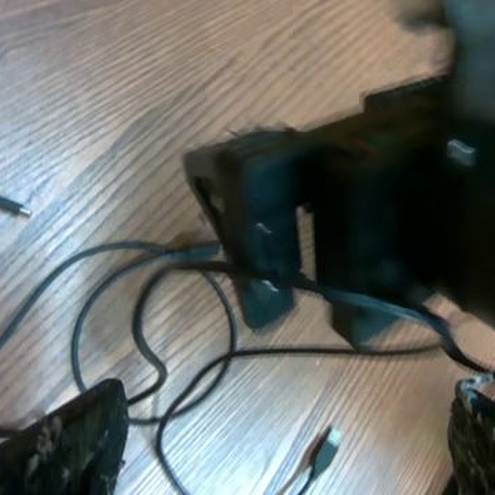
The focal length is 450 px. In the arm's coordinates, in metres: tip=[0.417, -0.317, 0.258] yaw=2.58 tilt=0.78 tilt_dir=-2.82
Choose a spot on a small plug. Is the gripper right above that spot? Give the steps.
Small plug: at (325, 447)
Going straight down, the gripper lands at: (95, 332)
Error right in the image ≈ 0.200 m
Error up in the image ≈ -0.109 m
Image right, in the arm's axes = (cos(yaw), sin(yaw)) = (cos(2.58), sin(2.58)) = (-0.846, 0.533)
Image up, in the arm's axes = (-sin(yaw), cos(yaw)) = (-0.533, -0.846)
Move = error right * image right + error up * image up = 0.200 * (-0.846, 0.533) + (-0.109) * (-0.533, -0.846) = (-0.111, 0.199) m
Goal = tip + move = (0.417, -0.317) + (-0.111, 0.199) = (0.306, -0.118) m
Distance to move = sqrt((-0.111)^2 + 0.199^2) = 0.228 m
Lined up (within 0.02 m)? 0.228 >= 0.02, so no
